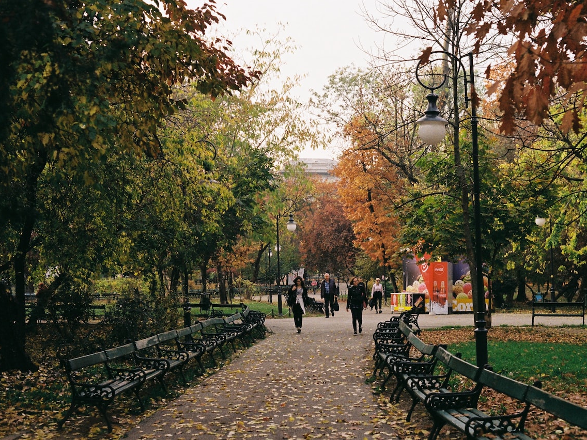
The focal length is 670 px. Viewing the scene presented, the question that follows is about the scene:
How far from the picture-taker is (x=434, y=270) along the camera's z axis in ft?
97.9

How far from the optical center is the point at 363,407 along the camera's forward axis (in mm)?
9054

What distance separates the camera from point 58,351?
14.4 metres

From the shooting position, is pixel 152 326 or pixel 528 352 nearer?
pixel 528 352

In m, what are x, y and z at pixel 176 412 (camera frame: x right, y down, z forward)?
(-1.54, 2.54, 8.87)

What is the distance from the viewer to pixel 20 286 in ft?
46.5

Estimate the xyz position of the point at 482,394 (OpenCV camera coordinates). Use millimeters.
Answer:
(2679, 2474, 9507)

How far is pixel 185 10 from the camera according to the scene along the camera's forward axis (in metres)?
10.2

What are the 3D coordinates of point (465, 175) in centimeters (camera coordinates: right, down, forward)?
(444, -115, 1732)

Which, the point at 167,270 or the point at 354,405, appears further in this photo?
the point at 167,270

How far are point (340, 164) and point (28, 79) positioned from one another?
97.0 feet

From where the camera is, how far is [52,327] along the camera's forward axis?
1703 cm

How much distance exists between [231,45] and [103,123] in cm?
447

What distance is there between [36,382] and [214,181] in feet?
25.3

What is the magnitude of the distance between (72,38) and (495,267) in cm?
1371

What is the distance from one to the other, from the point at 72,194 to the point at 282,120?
19262mm

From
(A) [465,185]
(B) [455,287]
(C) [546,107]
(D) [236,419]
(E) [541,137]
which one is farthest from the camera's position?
(B) [455,287]

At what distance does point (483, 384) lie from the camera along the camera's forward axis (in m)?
6.97

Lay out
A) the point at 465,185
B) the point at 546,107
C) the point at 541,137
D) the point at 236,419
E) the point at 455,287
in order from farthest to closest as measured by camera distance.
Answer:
1. the point at 455,287
2. the point at 465,185
3. the point at 541,137
4. the point at 236,419
5. the point at 546,107

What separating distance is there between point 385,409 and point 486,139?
11234mm

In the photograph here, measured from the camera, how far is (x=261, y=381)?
1141 cm

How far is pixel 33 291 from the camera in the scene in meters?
49.9

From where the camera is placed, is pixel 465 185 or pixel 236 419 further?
pixel 465 185
